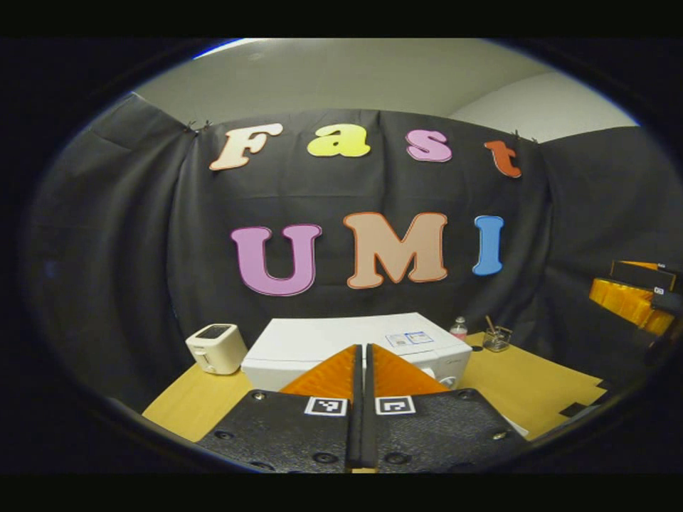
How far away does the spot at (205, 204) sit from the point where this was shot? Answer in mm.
About 599 mm

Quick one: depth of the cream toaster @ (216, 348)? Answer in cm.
About 43.9 cm

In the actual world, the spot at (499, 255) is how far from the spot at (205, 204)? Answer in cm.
About 99.0 cm

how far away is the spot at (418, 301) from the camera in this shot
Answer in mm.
About 654 mm

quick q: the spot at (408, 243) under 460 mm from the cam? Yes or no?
No

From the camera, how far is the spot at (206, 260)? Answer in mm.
About 618 mm

